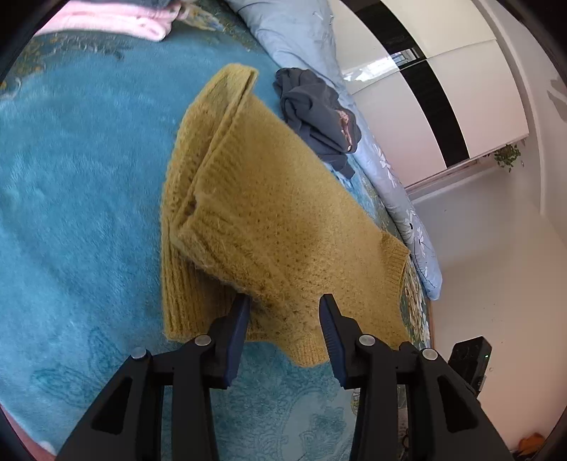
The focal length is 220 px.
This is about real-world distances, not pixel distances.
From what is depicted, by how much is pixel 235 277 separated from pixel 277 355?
0.080 m

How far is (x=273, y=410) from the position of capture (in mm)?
121

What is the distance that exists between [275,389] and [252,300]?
79 millimetres

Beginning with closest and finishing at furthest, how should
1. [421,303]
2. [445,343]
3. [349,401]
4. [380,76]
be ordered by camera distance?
[349,401] → [421,303] → [380,76] → [445,343]

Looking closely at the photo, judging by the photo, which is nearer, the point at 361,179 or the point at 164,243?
the point at 164,243

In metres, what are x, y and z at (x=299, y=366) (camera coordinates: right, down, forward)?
(0.013, 0.103, 0.159)

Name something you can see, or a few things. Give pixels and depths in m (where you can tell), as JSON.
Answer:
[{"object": "crumpled dark navy garment", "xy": [315, 113], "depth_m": 0.252}, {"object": "pale blue flowered duvet", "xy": [386, 168], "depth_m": 0.739}, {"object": "mustard knit sweater", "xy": [276, 212]}, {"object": "teal blanket", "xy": [71, 177]}]

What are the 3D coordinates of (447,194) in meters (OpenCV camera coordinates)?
(2.454, -0.710, 2.500)

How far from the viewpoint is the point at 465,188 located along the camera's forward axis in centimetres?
228.4

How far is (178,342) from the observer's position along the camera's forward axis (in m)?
0.097

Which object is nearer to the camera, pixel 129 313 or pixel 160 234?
pixel 129 313

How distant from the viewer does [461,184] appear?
7.780ft

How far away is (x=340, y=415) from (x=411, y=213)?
3.095 feet

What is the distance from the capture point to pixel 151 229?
109mm

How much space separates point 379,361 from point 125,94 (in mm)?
223

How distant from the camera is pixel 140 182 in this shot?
0.358ft

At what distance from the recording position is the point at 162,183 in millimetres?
122

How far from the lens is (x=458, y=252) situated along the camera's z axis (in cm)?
194.0
